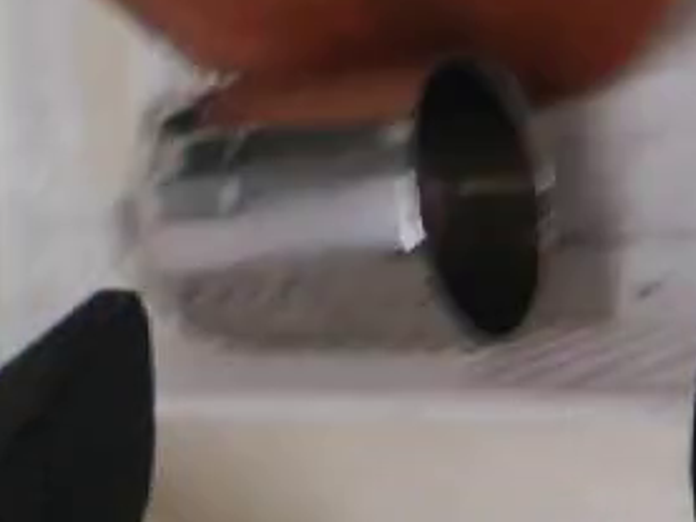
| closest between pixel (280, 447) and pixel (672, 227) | pixel (672, 227) |
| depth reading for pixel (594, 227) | 29.0 cm |
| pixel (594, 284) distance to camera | 29.1 cm |
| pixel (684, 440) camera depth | 28.3 cm |
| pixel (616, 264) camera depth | 28.8 cm |
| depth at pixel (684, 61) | 27.6 cm |
